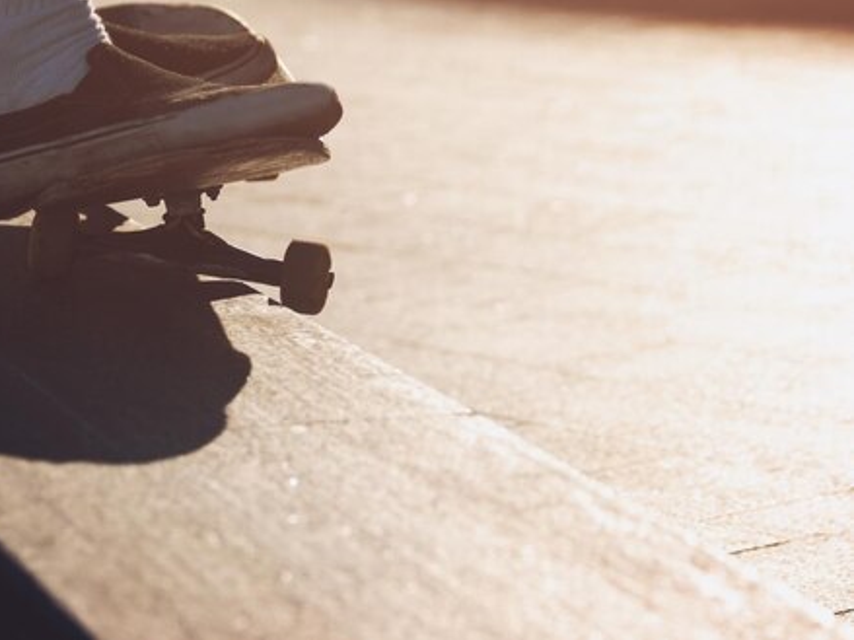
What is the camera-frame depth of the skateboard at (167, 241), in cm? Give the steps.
Edge pixels: (28, 234), (332, 259)
Real span parallel to the image plane ≈ 19.8 cm
Span in the image = √((332 − 28)² + (259 − 234)²) = 305 px
Focal length ≈ 4040 px
Distance = focal length × real span ÷ span in the image = 4040 × 19.8 ÷ 305 = 262.3 cm
